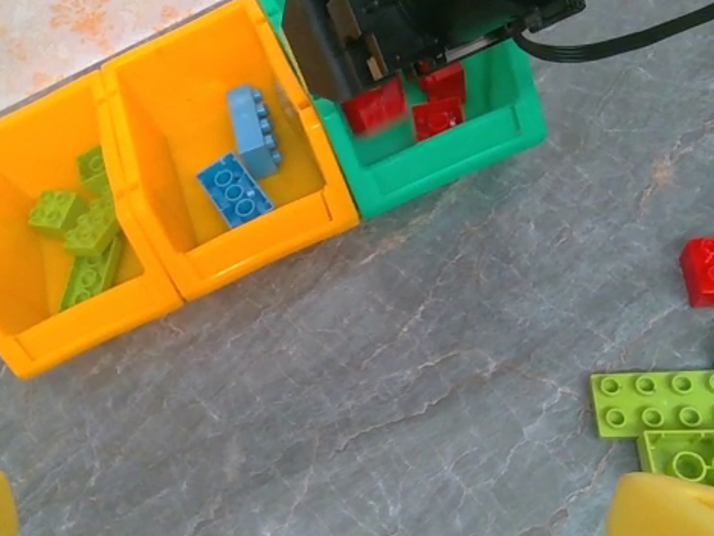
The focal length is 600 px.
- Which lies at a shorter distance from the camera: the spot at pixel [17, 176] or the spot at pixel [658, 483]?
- the spot at pixel [658, 483]
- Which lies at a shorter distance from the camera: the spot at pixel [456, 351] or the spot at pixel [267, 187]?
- the spot at pixel [456, 351]
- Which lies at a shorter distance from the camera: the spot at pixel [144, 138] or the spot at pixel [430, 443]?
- the spot at pixel [430, 443]
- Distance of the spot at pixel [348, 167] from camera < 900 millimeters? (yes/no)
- yes
